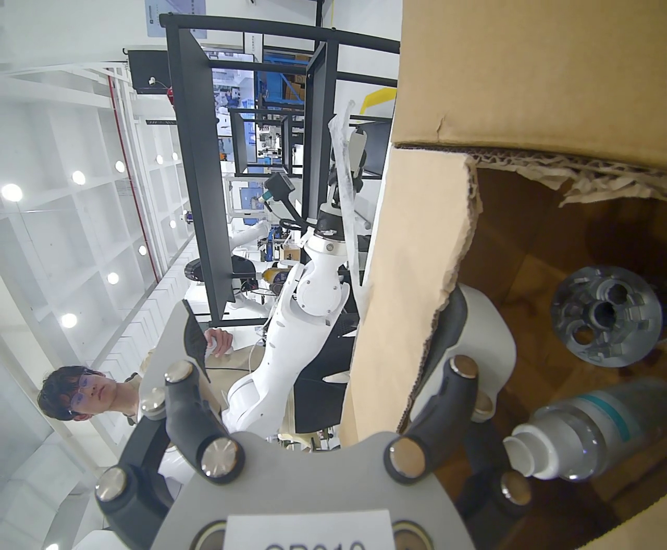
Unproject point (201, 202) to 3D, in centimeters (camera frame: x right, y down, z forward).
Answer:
(-30.7, -18.4, 62.2)

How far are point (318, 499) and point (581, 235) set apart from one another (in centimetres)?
26.6

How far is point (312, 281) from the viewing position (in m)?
0.406

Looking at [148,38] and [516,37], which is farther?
[148,38]

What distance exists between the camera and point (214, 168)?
29.46 inches

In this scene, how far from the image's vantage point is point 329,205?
381mm

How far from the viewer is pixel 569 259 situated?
0.201m

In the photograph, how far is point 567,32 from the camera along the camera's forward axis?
0.198 ft

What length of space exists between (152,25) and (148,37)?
0.442 ft

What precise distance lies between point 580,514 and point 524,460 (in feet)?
0.593

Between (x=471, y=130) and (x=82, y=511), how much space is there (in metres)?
4.969

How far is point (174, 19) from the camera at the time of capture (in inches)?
16.97

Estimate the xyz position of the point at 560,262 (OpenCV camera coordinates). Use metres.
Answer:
(0.206, -0.013, 0.209)

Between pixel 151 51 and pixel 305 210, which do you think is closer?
pixel 305 210

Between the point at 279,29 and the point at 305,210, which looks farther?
the point at 305,210

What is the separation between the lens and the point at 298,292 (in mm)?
417

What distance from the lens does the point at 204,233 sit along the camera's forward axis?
65.5 centimetres
